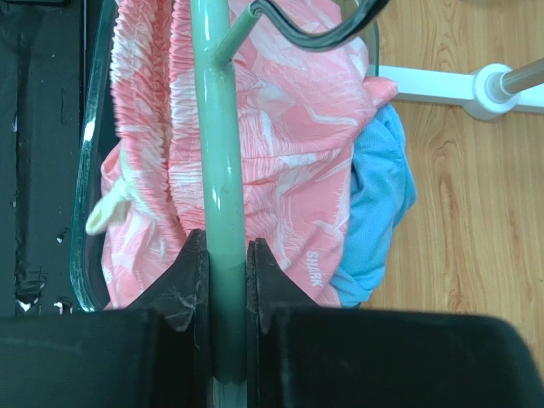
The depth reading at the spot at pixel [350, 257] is 33.1cm.
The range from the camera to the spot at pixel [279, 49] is 26.3cm.
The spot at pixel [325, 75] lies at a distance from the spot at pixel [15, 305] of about 35.0cm.
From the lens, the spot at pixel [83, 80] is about 39.8cm away.
